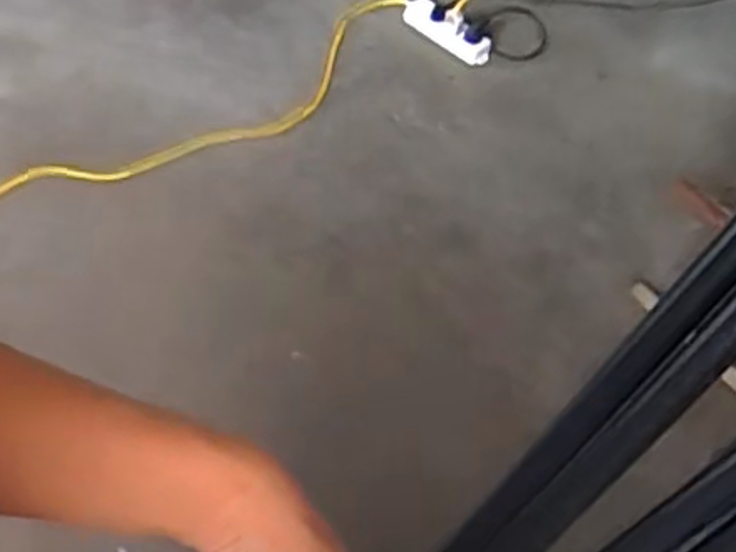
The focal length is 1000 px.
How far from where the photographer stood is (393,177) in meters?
1.728

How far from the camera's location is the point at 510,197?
5.886 feet

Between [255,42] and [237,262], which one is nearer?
[237,262]

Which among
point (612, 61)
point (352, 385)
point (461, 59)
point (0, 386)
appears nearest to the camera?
point (0, 386)

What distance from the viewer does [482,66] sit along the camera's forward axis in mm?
1819

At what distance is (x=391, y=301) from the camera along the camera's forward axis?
5.331 ft

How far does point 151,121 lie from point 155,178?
132 mm

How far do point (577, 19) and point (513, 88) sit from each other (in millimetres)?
192

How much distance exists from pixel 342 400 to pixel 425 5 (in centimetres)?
73.6

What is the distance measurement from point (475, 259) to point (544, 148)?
0.890ft

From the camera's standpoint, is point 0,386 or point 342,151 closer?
point 0,386

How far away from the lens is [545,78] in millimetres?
1786

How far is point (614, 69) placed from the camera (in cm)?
213.4

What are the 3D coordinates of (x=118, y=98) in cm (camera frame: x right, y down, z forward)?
(-45.6, -32.5, 180.7)

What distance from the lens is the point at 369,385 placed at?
162.3 cm

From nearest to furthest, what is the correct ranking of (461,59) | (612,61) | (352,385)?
(352,385) < (461,59) < (612,61)

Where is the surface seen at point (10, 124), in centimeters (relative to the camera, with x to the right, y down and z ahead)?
(-62.4, -26.4, 172.2)

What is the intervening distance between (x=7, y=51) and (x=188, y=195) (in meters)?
0.476

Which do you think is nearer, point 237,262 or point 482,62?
point 237,262

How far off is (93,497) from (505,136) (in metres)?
1.535

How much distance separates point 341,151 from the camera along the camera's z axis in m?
1.748

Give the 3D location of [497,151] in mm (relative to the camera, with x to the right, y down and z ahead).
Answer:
(228, -220, 1784)

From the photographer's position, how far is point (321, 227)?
5.497 feet
